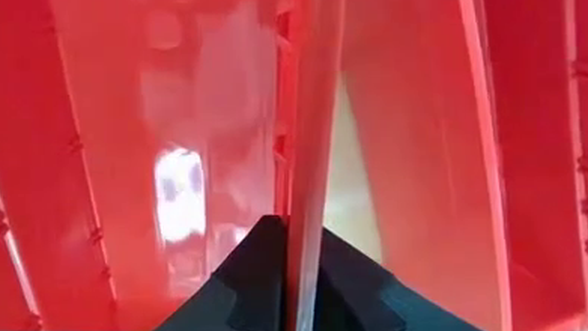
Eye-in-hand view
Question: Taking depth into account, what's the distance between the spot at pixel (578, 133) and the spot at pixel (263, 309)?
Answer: 21.2cm

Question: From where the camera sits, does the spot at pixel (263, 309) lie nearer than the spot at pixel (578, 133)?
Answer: Yes

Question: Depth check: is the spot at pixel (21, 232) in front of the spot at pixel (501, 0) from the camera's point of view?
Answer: Yes

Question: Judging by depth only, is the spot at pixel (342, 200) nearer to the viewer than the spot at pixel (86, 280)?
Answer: No

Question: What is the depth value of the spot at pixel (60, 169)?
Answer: 17.4cm

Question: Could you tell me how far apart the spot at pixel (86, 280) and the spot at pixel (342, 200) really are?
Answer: 13.3cm

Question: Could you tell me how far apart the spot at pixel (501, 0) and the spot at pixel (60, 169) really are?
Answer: 21.1cm

